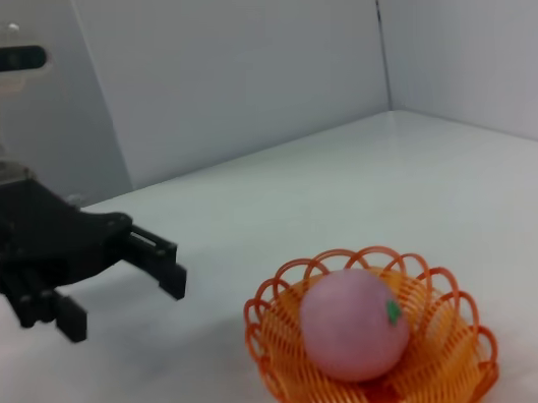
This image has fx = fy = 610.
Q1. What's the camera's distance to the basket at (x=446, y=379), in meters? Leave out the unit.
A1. 0.329

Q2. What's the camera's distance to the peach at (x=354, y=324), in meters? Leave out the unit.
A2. 0.330

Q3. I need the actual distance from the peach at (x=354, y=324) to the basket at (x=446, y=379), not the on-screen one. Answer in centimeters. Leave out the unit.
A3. 5.6

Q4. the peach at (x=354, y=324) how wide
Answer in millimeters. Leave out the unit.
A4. 58

